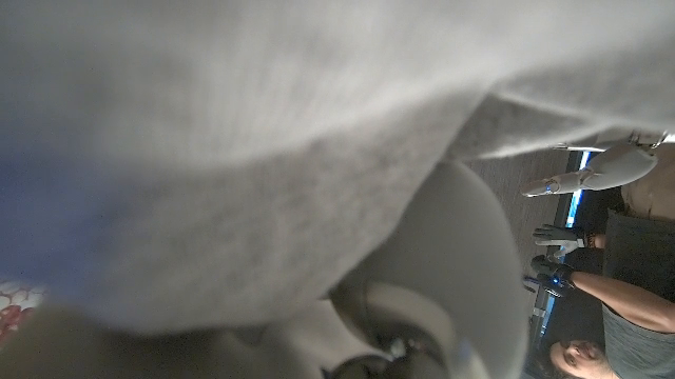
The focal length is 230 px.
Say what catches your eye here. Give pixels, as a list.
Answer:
- shirt (253, 158)

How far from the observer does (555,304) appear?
153.5cm

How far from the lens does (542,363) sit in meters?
1.462

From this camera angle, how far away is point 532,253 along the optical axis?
5.441ft

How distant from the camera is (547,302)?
156.4cm

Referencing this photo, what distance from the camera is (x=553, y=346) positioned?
1.430m

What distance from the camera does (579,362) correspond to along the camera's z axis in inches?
50.63

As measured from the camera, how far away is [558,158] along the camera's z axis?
1526 mm

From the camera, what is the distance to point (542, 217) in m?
1.600
